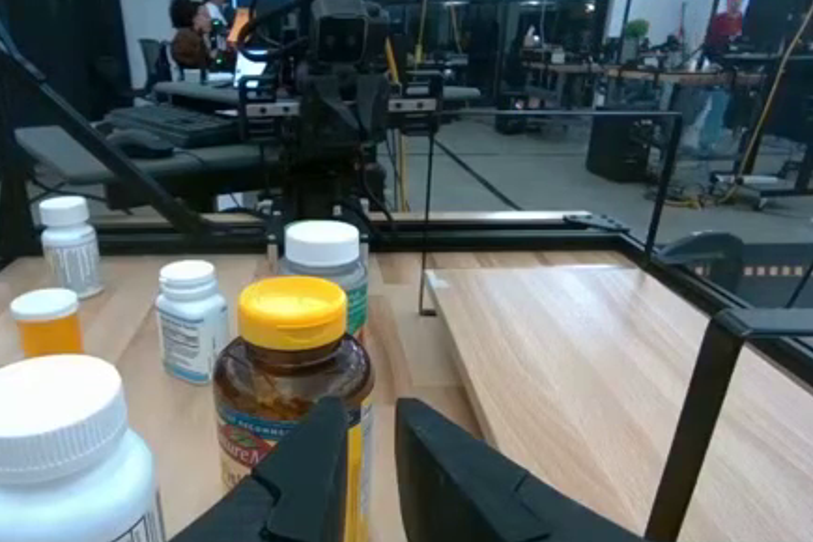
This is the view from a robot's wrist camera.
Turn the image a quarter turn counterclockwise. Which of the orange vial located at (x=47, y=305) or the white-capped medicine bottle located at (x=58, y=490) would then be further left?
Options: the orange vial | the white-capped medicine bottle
the orange vial
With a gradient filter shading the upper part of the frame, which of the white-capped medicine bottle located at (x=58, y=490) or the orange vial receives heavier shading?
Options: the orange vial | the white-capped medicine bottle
the orange vial
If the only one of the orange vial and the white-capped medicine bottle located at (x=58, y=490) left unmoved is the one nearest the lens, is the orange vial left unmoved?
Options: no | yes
no
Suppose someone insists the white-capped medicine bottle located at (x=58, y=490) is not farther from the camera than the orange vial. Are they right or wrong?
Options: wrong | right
right
